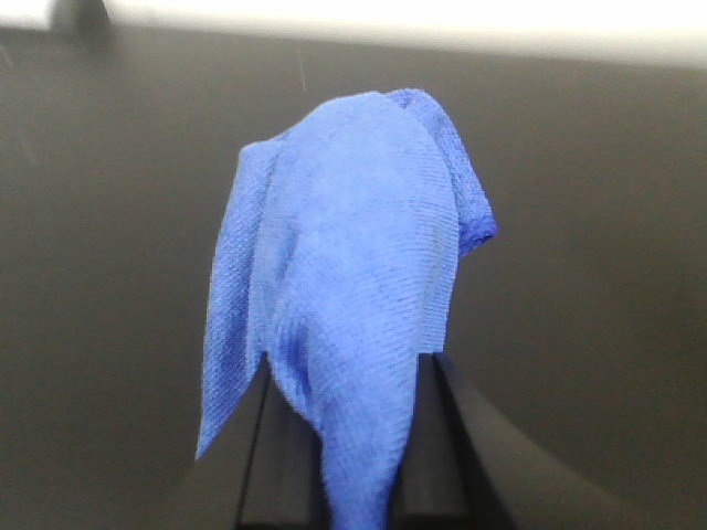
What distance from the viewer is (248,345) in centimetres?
13.2

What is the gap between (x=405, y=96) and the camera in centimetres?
15.1

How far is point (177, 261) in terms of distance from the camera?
40.0 cm

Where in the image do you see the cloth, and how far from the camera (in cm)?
(355, 243), 10.9 cm

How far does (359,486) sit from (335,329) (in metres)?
0.027

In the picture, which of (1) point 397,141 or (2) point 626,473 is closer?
(1) point 397,141

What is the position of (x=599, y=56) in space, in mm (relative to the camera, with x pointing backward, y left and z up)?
(-626, -280, 216)

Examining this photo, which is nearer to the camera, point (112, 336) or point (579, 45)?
point (112, 336)

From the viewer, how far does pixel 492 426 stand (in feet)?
0.280

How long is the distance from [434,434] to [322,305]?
30 millimetres

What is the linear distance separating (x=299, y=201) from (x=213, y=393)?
5.5cm

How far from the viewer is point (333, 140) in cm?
12.4

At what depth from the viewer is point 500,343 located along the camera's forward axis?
36.5 cm

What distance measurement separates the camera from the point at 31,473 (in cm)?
29.7

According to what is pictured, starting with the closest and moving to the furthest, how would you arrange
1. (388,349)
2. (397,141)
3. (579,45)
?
(388,349) < (397,141) < (579,45)

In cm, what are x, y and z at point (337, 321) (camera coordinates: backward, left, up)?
(-10.0, 0.3, -1.4)

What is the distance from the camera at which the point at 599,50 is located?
0.636 m

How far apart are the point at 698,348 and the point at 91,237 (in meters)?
0.435
